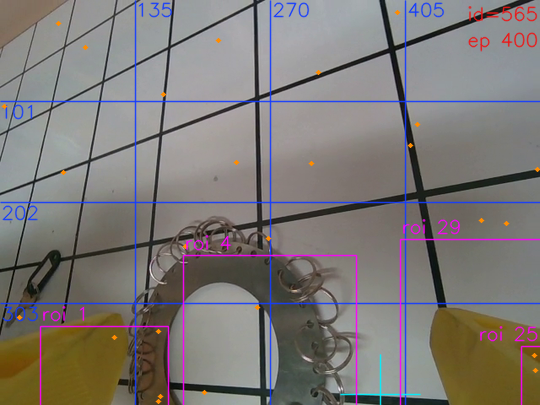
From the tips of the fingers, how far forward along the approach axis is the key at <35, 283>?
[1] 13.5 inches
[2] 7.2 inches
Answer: 2
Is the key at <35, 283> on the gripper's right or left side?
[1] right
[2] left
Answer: 2
